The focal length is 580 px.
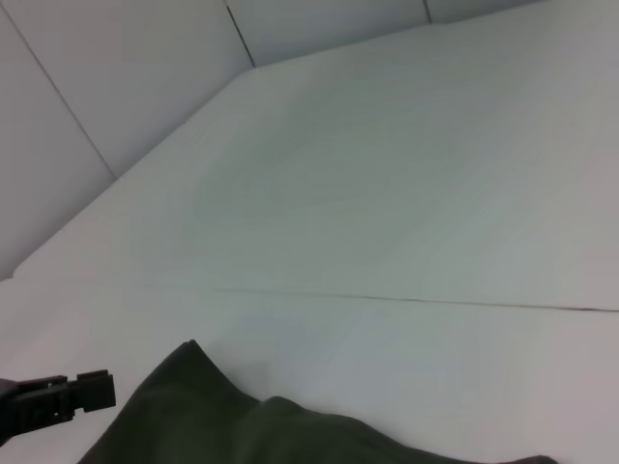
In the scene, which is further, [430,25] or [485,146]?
[430,25]

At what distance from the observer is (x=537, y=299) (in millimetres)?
371

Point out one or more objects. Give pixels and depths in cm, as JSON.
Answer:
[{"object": "shirt", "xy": [223, 417], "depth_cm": 38.5}]

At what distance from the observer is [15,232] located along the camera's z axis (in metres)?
0.82

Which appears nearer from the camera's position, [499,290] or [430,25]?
[499,290]

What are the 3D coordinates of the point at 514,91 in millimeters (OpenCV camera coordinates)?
(208, -149, 618)

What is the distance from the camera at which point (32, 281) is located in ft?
2.38

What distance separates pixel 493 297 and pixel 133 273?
0.40 meters

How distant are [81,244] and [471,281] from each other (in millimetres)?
544

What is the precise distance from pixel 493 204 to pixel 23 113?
26.10 inches

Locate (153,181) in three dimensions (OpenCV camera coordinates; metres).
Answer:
(-0.234, -0.076, 0.851)

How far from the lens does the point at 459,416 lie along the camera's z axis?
1.065 feet

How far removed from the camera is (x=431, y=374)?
0.36m

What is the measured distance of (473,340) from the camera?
364 mm

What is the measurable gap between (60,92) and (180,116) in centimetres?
22.0

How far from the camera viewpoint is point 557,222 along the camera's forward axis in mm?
423

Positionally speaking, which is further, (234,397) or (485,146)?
(485,146)

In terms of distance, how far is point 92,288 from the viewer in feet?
2.11
